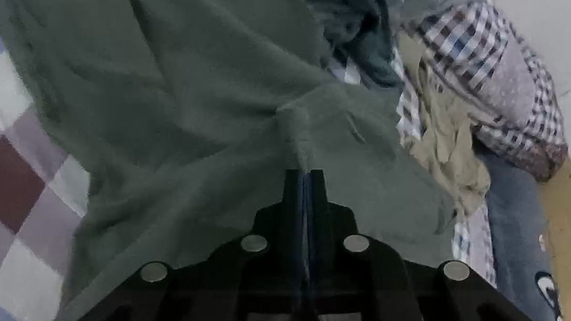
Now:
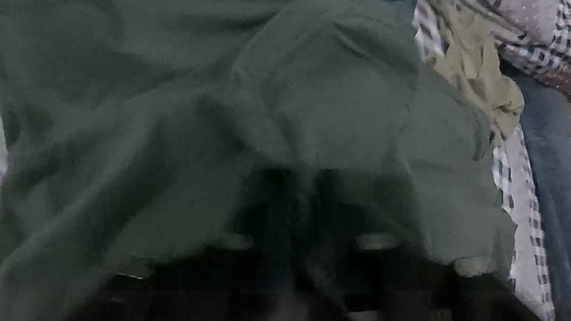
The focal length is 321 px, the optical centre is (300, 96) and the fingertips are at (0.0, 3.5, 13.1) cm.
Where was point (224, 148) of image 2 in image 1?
[248, 209]
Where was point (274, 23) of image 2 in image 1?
[292, 110]
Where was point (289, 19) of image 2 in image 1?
[303, 108]
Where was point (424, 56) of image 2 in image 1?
[403, 139]
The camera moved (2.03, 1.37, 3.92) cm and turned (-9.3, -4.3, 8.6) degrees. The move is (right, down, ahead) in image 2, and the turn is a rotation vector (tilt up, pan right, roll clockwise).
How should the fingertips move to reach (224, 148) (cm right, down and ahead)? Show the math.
In image 1: (248, 209)
Lens distortion: small
Corrected for the turn = (248, 209) rotated by (9.3, 4.3, -8.6) degrees = (287, 157)
Disparity in x = 287 - 224 = 63 px
Pixels from centre = 287 - 300 = -13 px
Depth = (focal length * move right - pixels from centre * move ahead) / disparity = (321 * 2.03 - (-13) * 3.92) / 63 = (651.63 - (-50.96)) / 63 = 702.59 / 63 = 11.2 cm
Right of the camera = (x - centre x) * depth / focal length = (224 - 300) * 11.2 / 321 = -2.7 cm
Down from the camera = (y - centre y) * depth / focal length = (148 - 96) * 11.2 / 321 = 1.8 cm
From the fingertips = (right, down, depth) - fingertips = (-2.7, 1.8, 11.2) - (0.0, 3.5, 13.1) = (-2.7, -1.7, -1.9) cm
If I closed now, would that point be between the fingertips? no
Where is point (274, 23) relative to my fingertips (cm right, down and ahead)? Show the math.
In image 1: (292, 110)
Lens distortion: small
Corrected for the turn = (292, 110) rotated by (9.3, 4.3, -8.6) degrees = (314, 57)
Disparity in x = 314 - 274 = 40 px
Pixels from centre = 314 - 300 = 14 px
Depth = (focal length * move right - pixels from centre * move ahead) / disparity = (321 * 2.03 - 14 * 3.92) / 40 = (651.63 - 54.88) / 40 = 596.75 / 40 = 14.9 cm
Right of the camera = (x - centre x) * depth / focal length = (274 - 300) * 14.9 / 321 = -1.2 cm
Down from the camera = (y - centre y) * depth / focal length = (23 - 96) * 14.9 / 321 = -3.4 cm
From the fingertips = (right, down, depth) - fingertips = (-1.2, -3.4, 14.9) - (0.0, 3.5, 13.1) = (-1.2, -6.9, 1.8) cm
If I closed now, would that point be between the fingertips? no
